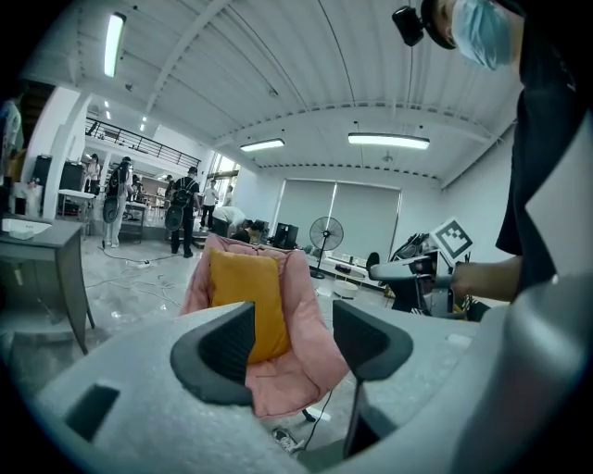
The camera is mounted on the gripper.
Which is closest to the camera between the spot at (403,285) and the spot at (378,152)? the spot at (403,285)
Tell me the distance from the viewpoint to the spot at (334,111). 1.71 m
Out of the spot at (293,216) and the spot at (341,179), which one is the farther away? the spot at (293,216)
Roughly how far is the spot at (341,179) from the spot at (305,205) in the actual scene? 1.33 m
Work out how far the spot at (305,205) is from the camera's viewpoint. 4.29 m
